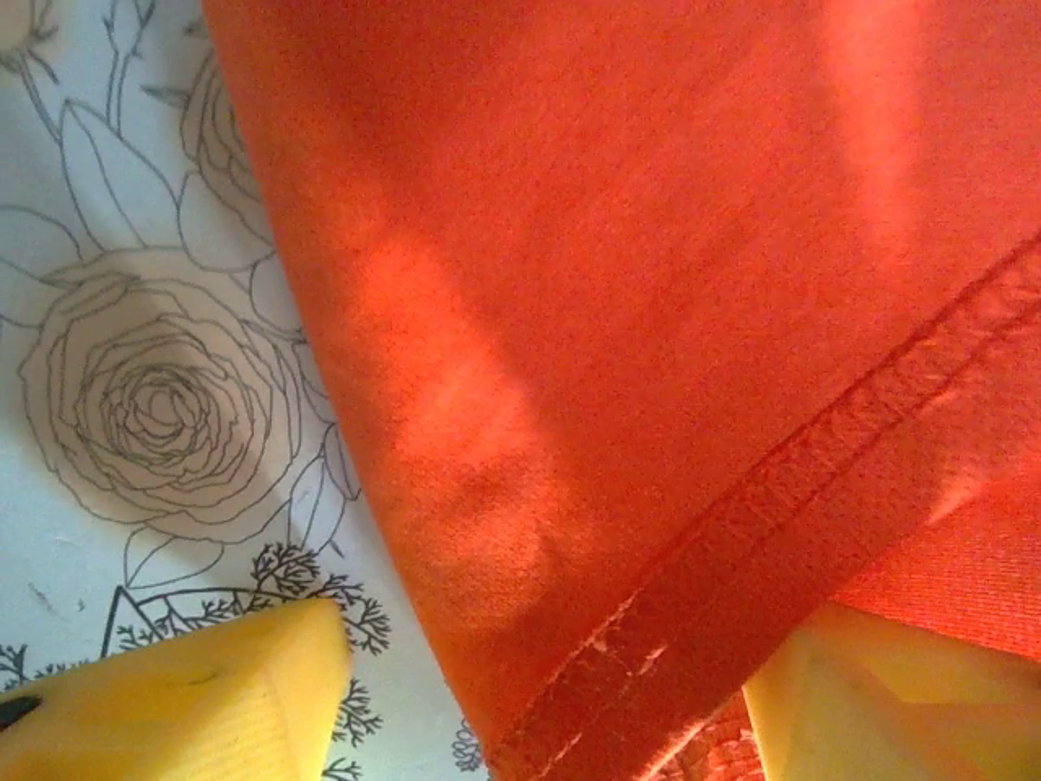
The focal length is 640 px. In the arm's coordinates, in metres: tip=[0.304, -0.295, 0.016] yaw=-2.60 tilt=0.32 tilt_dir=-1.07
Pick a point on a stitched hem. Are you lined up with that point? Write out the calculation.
Stitched hem: pixel (623, 703)
Going straight down, the gripper lands at: (538, 623)
Offset right in the image ≈ 0.011 m
Offset up in the image ≈ -0.005 m
Image right, in the arm's axes = (cos(yaw), sin(yaw)) = (cos(-2.60), sin(-2.60)) = (-0.857, -0.516)
Image up, in the arm's axes = (-sin(yaw), cos(yaw)) = (0.516, -0.857)
Move = offset right × image right + offset up × image up = 0.011 × (-0.857, -0.516) + (-0.005) × (0.516, -0.857) = (-0.012, -0.001) m
Target = tip + move = (0.304, -0.295) + (-0.012, -0.001) = (0.292, -0.296) m
Distance to move = √((-0.012)² + (-0.001)²) = 0.012 m
Lined up (within 0.02 m)? 0.012 < 0.02, so yes
